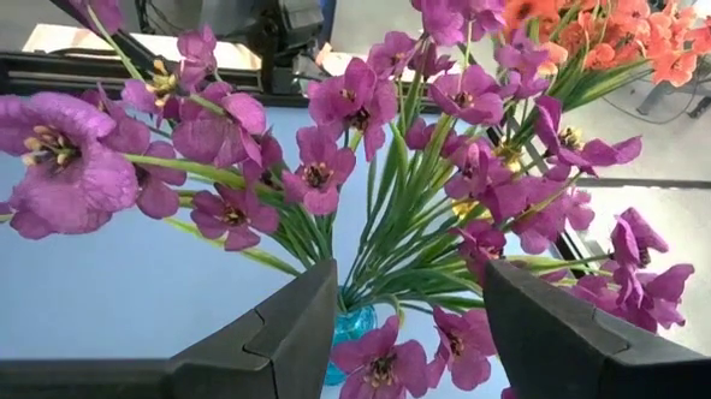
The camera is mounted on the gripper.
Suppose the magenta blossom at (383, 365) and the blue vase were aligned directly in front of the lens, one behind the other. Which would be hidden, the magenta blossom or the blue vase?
the blue vase

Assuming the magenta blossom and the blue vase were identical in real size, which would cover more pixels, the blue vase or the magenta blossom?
the magenta blossom

